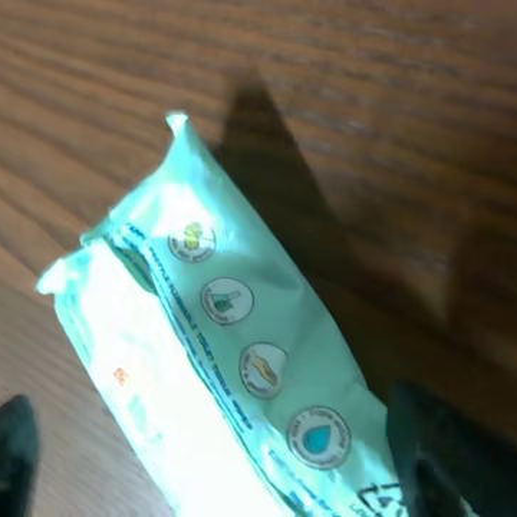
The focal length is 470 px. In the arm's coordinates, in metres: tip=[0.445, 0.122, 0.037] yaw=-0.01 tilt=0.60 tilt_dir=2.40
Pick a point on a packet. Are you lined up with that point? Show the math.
Packet: pixel (217, 343)
Where the gripper would land if lowered straight down: (227, 405)
Gap right in the picture ≈ -0.004 m
Gap up in the picture ≈ 0.013 m
Picture right, in the arm's axes = (cos(yaw), sin(yaw)) = (cos(-0.01), sin(-0.01)) = (1.000, -0.010)
Picture up, in the arm's axes = (-sin(yaw), cos(yaw)) = (0.010, 1.000)
Move = gap right × picture right + gap up × picture up = -0.004 × (1.000, -0.010) + 0.013 × (0.010, 1.000) = (-0.004, 0.013) m
Target = tip + move = (0.445, 0.122) + (-0.004, 0.013) = (0.441, 0.135) m
Distance to move = √((-0.004)² + 0.013²) = 0.014 m
Lined up (within 0.02 m)? 0.014 < 0.02, so yes
